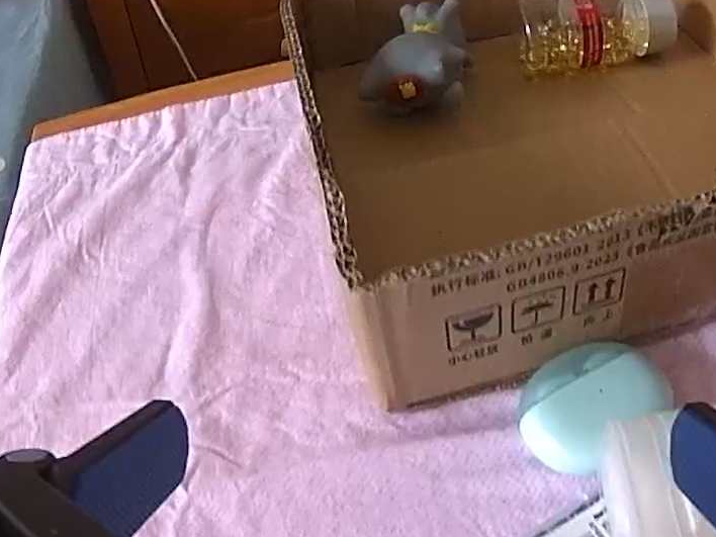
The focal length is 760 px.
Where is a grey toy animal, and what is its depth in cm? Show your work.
Pixel: (418, 69)
Edge pixels: (366, 68), (465, 46)
Size in pixels = √((465 - 366)² + (68 - 46)²) = 101 px
True size ≈ 5.2 cm
Depth = focal length · true size / size in pixels = 760 · 5.2 / 101 = 39.1 cm
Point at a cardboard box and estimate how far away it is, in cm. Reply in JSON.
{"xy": [508, 274], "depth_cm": 24.8}
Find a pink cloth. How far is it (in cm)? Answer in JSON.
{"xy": [165, 260], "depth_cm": 35.9}
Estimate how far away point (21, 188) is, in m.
0.410
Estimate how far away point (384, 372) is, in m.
0.266
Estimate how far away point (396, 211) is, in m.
0.350
